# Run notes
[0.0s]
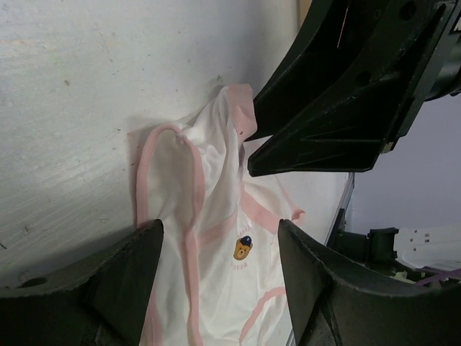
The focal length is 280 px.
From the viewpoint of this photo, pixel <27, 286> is 2.6 inches away.
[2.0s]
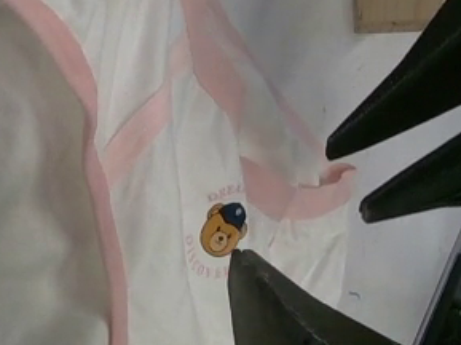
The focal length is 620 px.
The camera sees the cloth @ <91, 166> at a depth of 6.7 inches.
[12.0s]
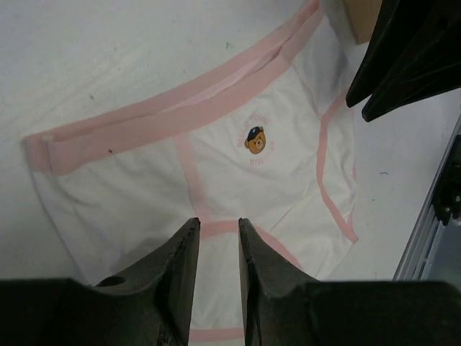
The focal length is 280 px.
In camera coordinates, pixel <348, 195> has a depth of 12.4 inches.
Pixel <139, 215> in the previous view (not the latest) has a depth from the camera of 7.5 inches.
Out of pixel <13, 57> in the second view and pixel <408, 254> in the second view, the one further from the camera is pixel <408, 254> in the second view.
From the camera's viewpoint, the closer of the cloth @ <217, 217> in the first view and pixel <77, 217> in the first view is pixel <77, 217> in the first view.
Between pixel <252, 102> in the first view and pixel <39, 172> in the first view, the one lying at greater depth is pixel <252, 102> in the first view.
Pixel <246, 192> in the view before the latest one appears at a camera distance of 10.5 inches.
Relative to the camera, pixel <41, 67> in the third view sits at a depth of 5.4 inches.
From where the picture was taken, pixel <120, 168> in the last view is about 6.3 inches away.
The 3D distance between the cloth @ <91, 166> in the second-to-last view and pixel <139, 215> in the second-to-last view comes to 1.1 inches.
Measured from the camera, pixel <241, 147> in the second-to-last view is 10.3 inches away.
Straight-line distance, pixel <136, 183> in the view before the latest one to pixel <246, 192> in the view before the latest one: 3.4 inches.
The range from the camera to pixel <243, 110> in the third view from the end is 7.0 inches.
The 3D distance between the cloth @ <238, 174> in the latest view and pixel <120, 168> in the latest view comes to 3.4 inches.
